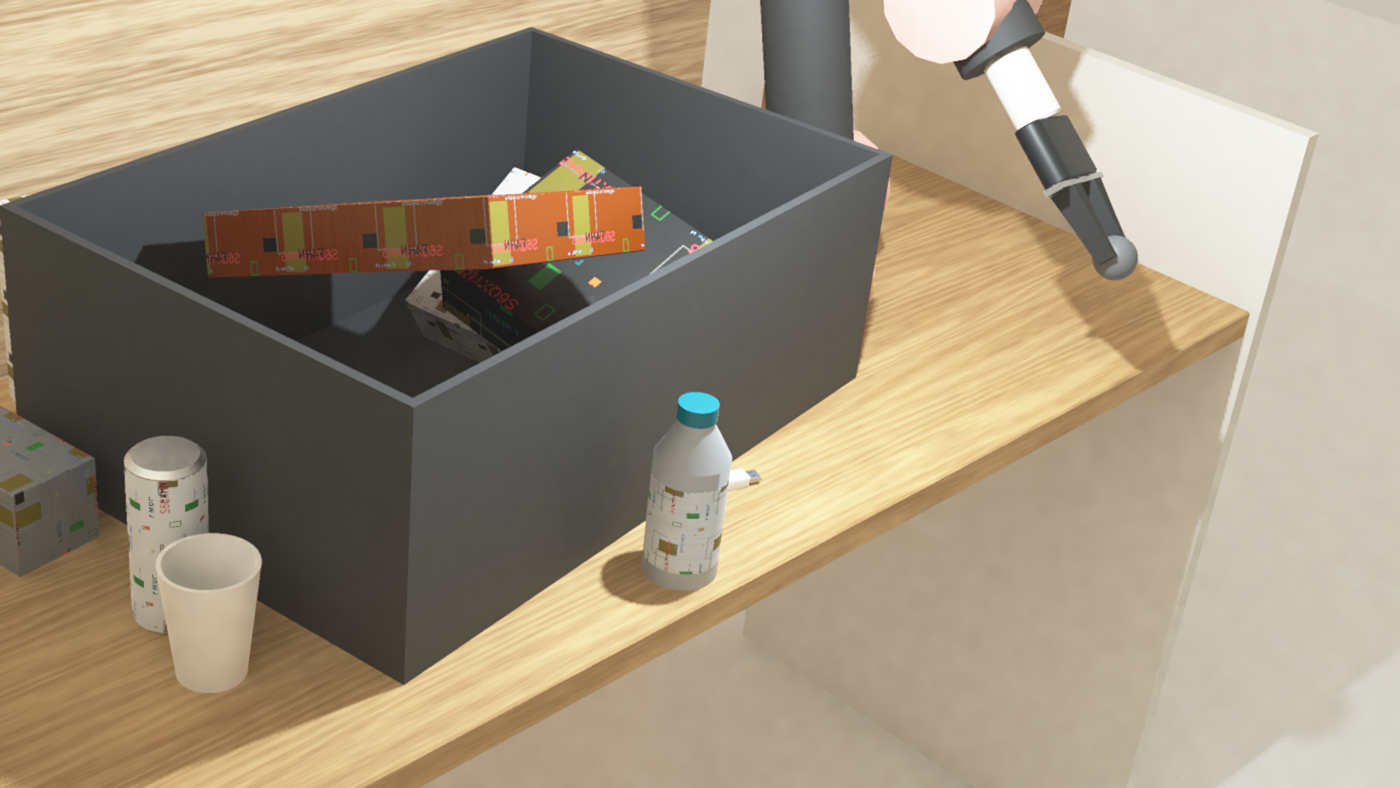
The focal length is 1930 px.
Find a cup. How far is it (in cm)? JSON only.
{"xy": [209, 616], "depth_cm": 124.2}
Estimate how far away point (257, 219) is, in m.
1.453
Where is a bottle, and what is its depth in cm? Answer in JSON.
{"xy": [687, 498], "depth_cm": 139.8}
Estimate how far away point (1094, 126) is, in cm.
202.4
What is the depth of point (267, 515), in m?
1.331
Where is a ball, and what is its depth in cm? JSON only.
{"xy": [1119, 262], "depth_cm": 168.3}
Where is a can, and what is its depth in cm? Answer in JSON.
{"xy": [161, 514], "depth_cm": 127.6}
